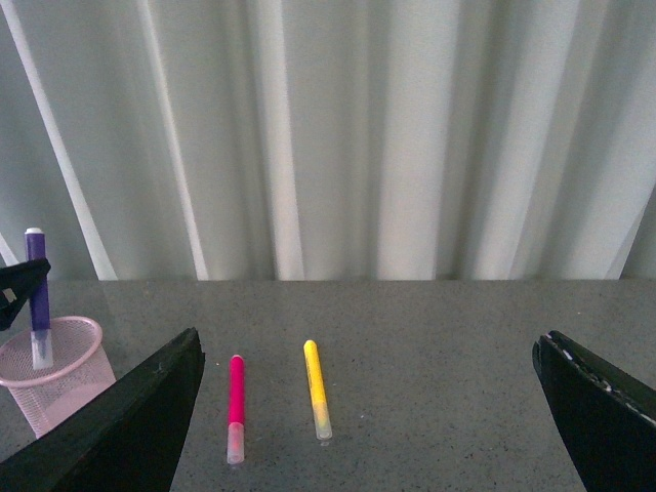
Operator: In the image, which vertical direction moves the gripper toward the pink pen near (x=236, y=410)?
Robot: Down.
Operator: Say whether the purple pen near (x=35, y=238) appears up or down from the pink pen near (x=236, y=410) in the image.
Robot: Up.
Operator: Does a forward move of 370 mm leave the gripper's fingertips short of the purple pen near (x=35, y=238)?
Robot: No.
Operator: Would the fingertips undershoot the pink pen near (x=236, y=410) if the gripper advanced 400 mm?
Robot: No.
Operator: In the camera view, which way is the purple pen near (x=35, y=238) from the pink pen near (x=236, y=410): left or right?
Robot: Left.
